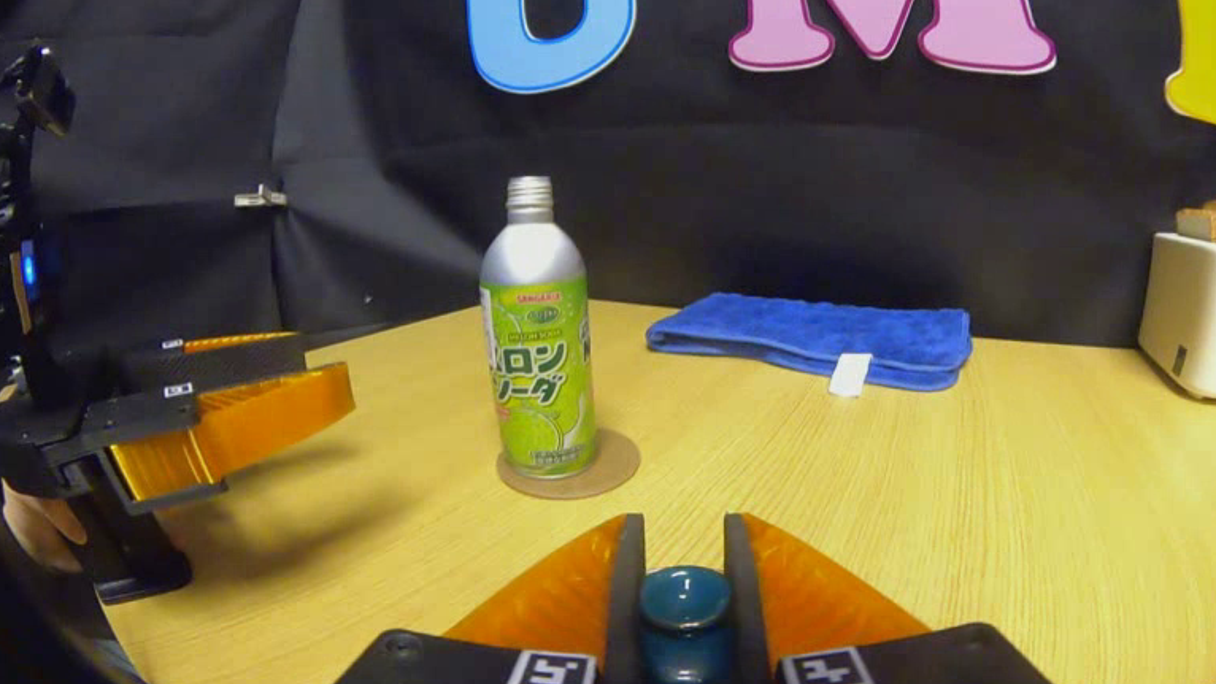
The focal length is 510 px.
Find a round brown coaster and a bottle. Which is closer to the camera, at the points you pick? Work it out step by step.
Round brown coaster: pixel (618, 457), depth: about 34.8 cm
Bottle: pixel (532, 267), depth: about 29.0 cm
Compare the depths: 29.0 < 34.8
Closer to the camera: bottle
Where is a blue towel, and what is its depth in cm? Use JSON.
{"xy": [780, 330], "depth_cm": 60.7}
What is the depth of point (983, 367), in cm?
49.7
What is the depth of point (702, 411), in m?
0.434
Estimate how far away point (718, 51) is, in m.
0.581
